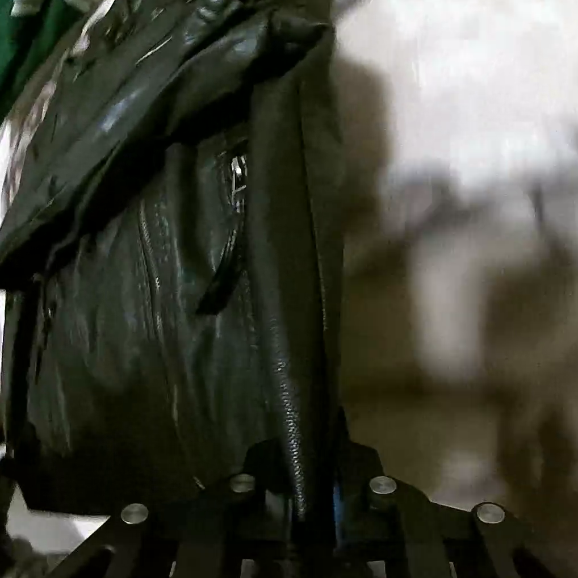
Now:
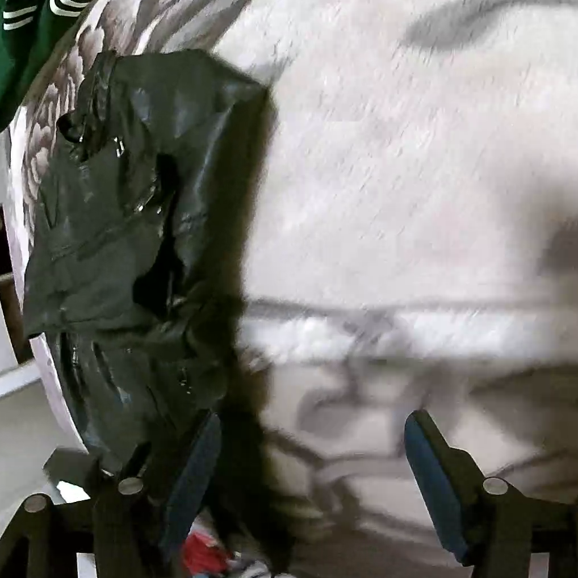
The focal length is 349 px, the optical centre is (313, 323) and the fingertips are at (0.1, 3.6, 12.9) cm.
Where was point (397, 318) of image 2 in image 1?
out of view
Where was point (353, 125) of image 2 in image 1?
[473, 4]
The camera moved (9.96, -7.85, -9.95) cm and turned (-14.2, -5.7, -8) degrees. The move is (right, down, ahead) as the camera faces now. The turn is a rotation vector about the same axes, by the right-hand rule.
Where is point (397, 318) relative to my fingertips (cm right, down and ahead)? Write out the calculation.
In image 1: out of view, so can't triangulate
Depth: about 17.3 cm
Right of the camera = (x - centre x) * depth / focal length = (397 - 313) * 17.3 / 349 = 4.2 cm
Down from the camera = (y - centre y) * depth / focal length = (318 - 323) * 17.3 / 349 = -0.2 cm
Offset = (right, down, depth) - fingertips = (4.2, -0.2, 17.3) - (0.1, 3.6, 12.9) = (4.1, -3.8, 4.4) cm
Between the fingers? no
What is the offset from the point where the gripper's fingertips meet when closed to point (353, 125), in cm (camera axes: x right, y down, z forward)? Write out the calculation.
In image 1: (473, 4)
Lens distortion: too large to triangulate
Depth: about 15.4 cm
Right of the camera: about 2.0 cm
Down from the camera: about -9.9 cm
Offset = (right, down, depth) - fingertips = (2.0, -9.9, 15.4) - (0.1, 3.6, 12.9) = (1.9, -13.5, 2.5) cm
Between the fingers? no
